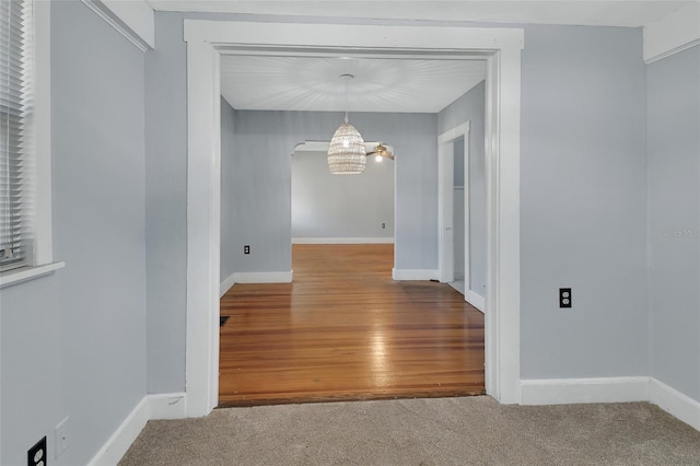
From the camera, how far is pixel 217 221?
7.31 feet

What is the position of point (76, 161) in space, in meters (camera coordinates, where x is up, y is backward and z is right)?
(0.26, -1.50, -1.00)

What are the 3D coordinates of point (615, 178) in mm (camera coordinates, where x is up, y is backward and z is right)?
(306, -2338, 1501)

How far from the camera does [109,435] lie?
1.76 meters

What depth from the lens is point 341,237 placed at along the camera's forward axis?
11.8 meters

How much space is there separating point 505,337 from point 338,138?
10.1 feet

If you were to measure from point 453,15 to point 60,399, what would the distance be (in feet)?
7.95

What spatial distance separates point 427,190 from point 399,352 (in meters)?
3.36

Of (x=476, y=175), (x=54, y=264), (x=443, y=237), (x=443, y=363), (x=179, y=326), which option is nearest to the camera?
(x=54, y=264)

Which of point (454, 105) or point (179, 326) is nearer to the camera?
point (179, 326)

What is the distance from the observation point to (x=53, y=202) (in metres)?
1.37

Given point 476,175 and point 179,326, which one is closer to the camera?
point 179,326

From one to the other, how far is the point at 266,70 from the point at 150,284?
8.16 feet

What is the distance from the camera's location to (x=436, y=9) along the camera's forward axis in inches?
82.7

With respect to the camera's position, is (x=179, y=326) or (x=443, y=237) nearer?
(x=179, y=326)

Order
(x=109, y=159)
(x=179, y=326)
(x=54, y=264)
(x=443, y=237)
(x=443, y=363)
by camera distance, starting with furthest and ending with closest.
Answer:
(x=443, y=237)
(x=443, y=363)
(x=179, y=326)
(x=109, y=159)
(x=54, y=264)

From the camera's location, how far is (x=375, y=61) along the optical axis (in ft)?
11.7

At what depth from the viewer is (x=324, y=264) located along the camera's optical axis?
7781 millimetres

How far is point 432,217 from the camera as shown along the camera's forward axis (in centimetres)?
606

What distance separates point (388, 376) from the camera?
8.84 feet

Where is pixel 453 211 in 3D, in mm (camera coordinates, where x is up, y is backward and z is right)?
(311, -6016, 1505)

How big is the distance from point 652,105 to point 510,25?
917 millimetres

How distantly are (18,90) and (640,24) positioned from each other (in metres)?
2.90
